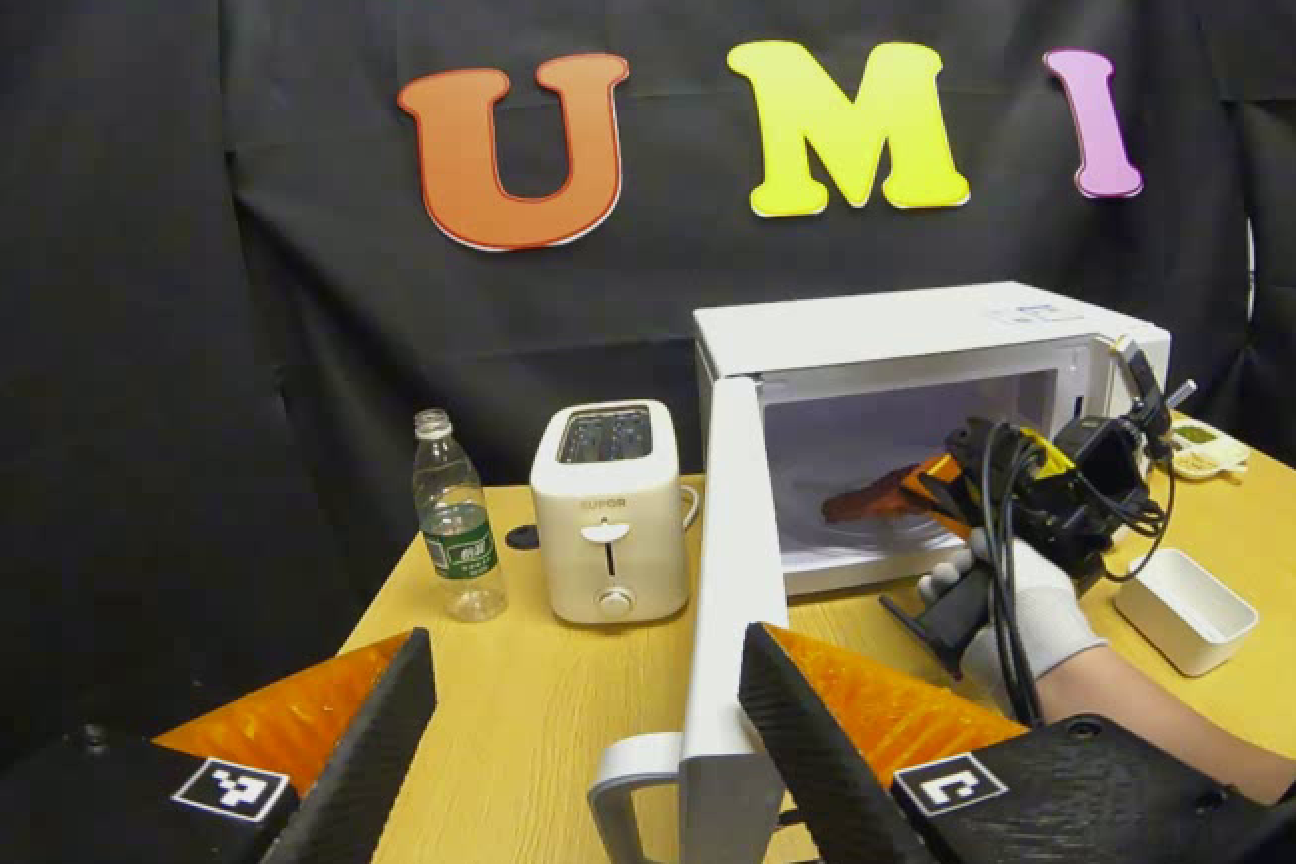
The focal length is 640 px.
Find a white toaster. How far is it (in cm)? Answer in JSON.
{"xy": [610, 521], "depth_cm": 46.4}
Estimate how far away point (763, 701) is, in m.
0.120
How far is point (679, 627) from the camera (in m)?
0.481
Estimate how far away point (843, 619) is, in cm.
44.8
